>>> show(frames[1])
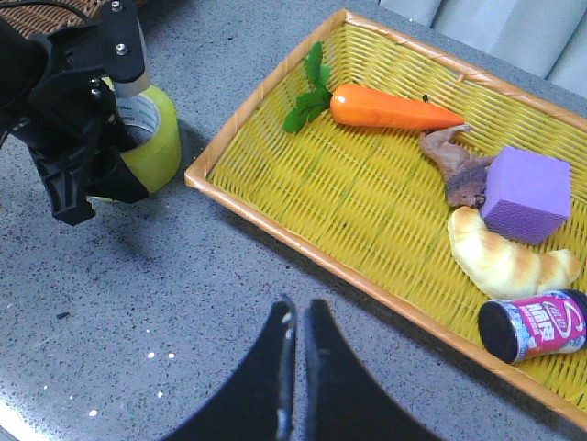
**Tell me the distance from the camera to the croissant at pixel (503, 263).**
approximately 37.4 centimetres

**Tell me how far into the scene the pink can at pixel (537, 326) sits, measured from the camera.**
approximately 33.4 centimetres

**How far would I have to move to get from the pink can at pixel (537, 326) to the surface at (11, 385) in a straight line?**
approximately 38.3 centimetres

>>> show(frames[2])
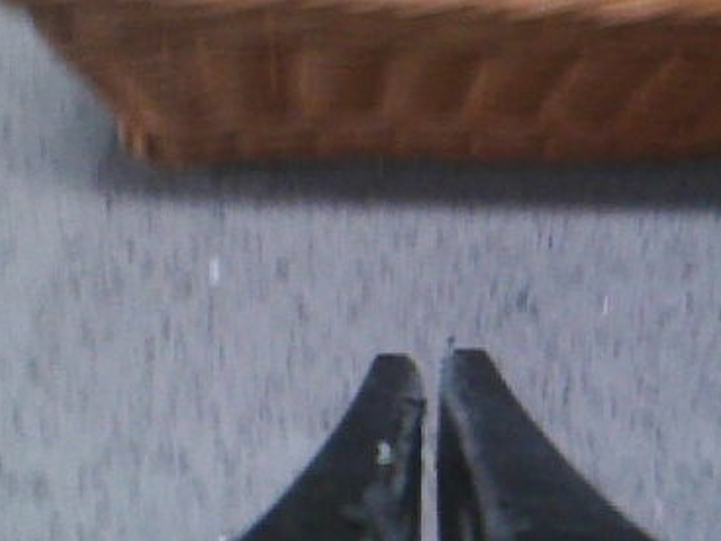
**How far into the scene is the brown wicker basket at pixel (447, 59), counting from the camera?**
approximately 21.8 centimetres

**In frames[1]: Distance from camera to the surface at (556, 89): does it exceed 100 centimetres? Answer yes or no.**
no

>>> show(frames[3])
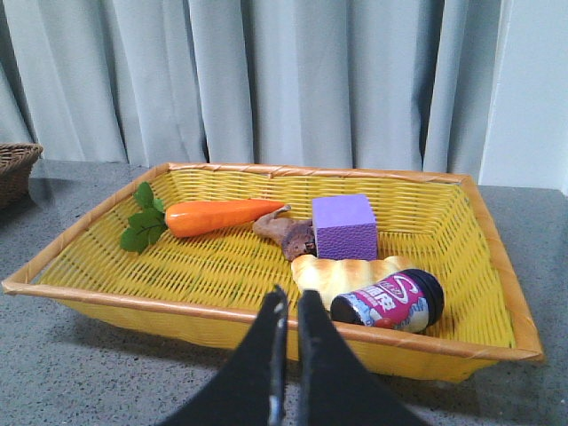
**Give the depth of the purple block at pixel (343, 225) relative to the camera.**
approximately 41.8 centimetres

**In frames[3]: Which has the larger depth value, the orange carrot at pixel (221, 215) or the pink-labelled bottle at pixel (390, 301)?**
the orange carrot

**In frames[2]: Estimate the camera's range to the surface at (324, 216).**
approximately 23.8 centimetres

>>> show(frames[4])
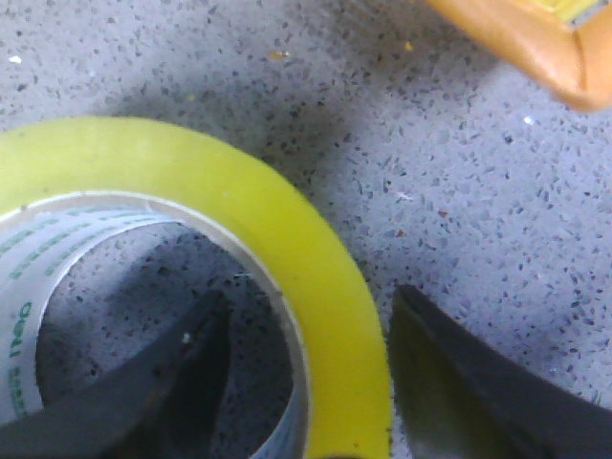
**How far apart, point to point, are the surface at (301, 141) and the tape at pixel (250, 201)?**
approximately 5.5 centimetres

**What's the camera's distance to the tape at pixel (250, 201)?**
approximately 8.7 centimetres

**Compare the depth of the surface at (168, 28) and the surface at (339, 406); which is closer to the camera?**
the surface at (339, 406)

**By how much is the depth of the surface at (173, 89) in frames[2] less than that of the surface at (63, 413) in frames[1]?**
9.1 centimetres

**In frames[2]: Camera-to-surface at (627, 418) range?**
approximately 18.7 centimetres

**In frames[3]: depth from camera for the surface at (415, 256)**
approximately 46.3 centimetres

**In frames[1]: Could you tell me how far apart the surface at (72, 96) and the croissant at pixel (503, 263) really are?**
approximately 34.7 centimetres

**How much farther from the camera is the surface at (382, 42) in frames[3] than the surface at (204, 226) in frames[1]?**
20.0 centimetres

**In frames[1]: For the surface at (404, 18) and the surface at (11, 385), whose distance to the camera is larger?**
the surface at (404, 18)

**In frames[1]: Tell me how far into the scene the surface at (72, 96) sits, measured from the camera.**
approximately 29.5 centimetres

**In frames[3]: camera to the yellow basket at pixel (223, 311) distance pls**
approximately 29.3 centimetres

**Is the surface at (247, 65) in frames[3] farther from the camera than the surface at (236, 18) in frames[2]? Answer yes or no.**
yes

